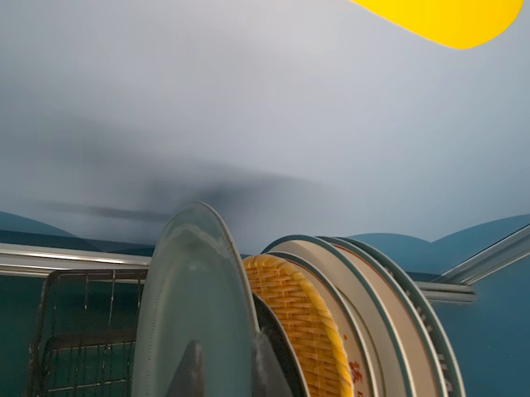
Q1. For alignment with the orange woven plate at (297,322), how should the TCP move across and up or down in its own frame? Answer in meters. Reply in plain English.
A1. Move the gripper 0.054 metres right and 0.103 metres down.

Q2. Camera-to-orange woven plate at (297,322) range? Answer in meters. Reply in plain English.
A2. That's 0.225 metres.

